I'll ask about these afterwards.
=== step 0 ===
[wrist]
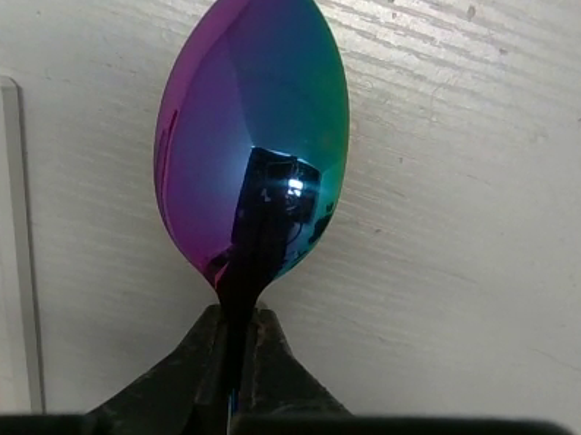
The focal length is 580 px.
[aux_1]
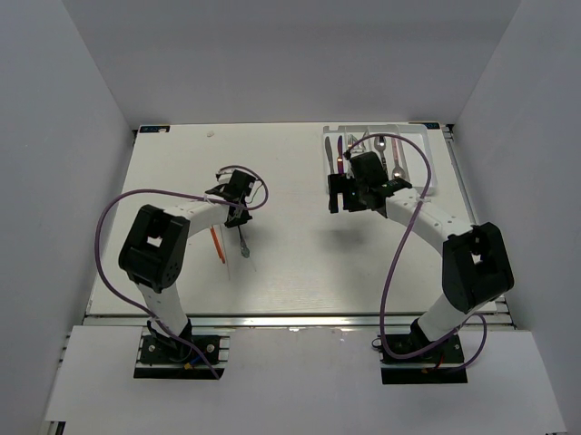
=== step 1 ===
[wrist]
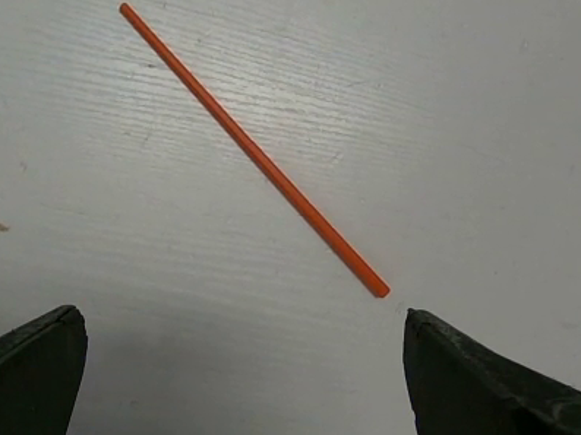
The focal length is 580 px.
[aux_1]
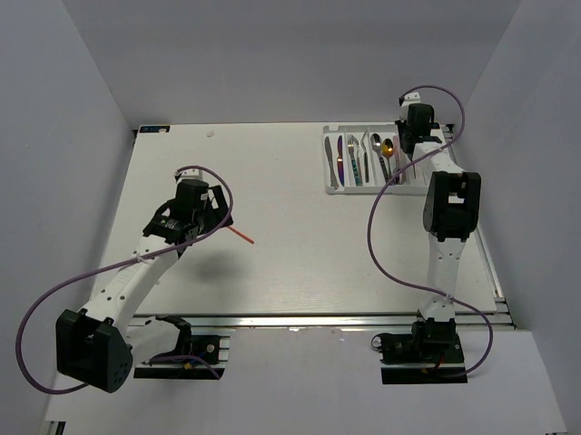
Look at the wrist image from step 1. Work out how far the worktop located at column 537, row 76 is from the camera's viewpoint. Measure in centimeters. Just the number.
31.3
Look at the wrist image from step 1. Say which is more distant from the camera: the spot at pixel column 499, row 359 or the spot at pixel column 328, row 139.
spot at pixel column 328, row 139
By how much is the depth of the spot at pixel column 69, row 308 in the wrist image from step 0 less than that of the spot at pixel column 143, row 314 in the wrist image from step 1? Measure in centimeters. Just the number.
12.5
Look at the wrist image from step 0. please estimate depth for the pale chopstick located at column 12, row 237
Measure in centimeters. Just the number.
14.0
